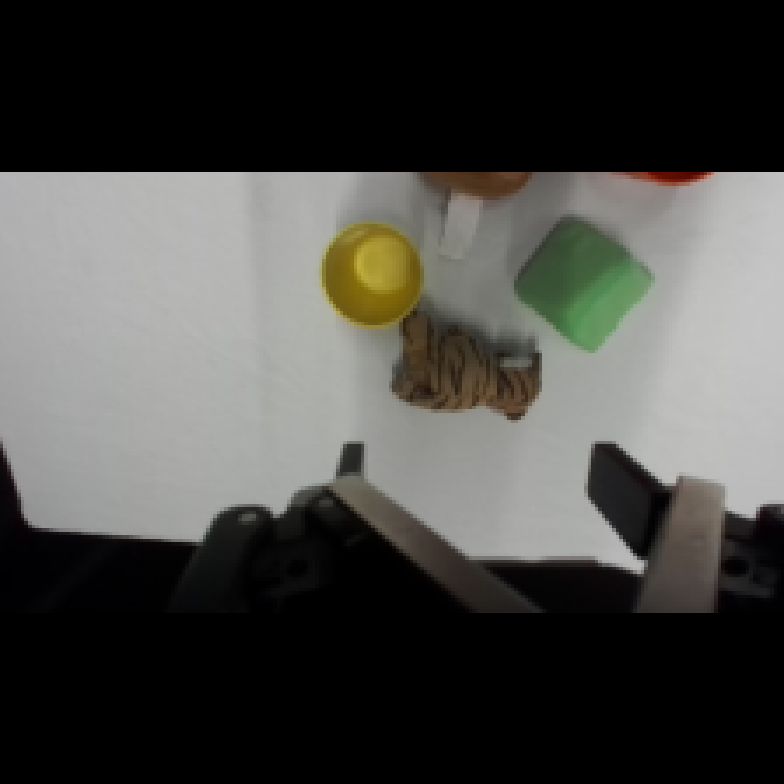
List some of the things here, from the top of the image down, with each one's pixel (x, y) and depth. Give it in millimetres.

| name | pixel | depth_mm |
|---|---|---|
| yellow cup | [372, 274] | 392 |
| green block | [582, 281] | 340 |
| brown plush toy | [453, 372] | 351 |

